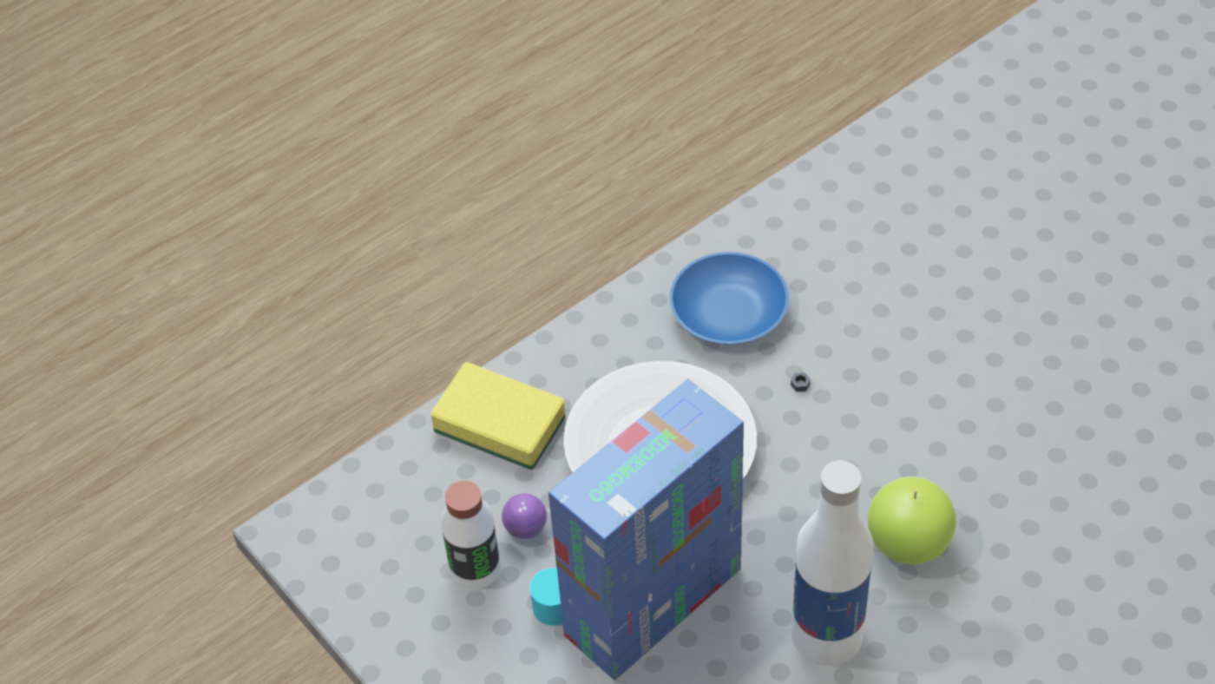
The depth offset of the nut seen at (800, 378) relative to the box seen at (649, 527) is 0.3 metres.
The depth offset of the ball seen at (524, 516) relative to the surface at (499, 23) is -1.5 metres.
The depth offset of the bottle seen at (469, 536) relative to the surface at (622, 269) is -1.2 metres.
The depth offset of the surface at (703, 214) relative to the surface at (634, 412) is 1.1 metres.
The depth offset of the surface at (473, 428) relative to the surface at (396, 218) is -1.2 metres.
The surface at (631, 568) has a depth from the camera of 1.6 metres.
